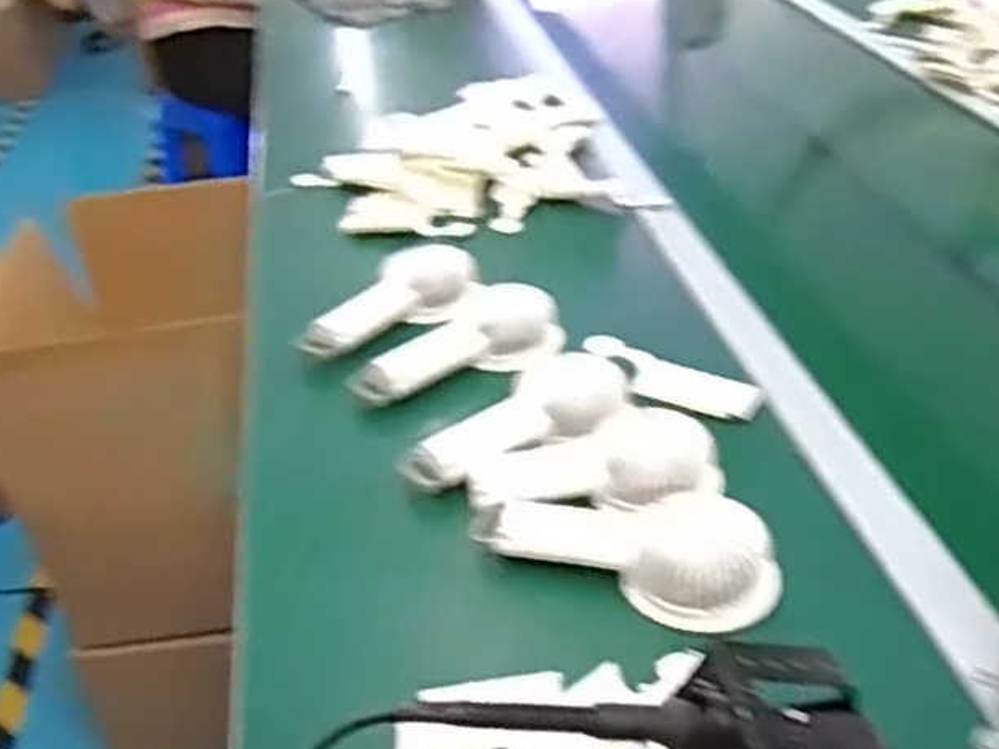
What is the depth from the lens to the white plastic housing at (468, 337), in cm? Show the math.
Edge pixels: (381, 408), (546, 292)
True size parallel to the image plane ≈ 16.5 cm
Size in pixels = sqrt((546 - 381)^2 + (408 - 292)^2) = 202 px
Focal length ≈ 1090 px
Distance = focal length * true size / size in pixels = 1090 * 16.5 / 202 = 89.0 cm
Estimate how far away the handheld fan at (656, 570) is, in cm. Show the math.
Edge pixels: (485, 545), (775, 547)
True size parallel to the image plane ≈ 18.3 cm
Size in pixels = sqrt((775 - 485)^2 + (547 - 545)^2) = 290 px
Distance = focal length * true size / size in pixels = 1090 * 18.3 / 290 = 68.8 cm
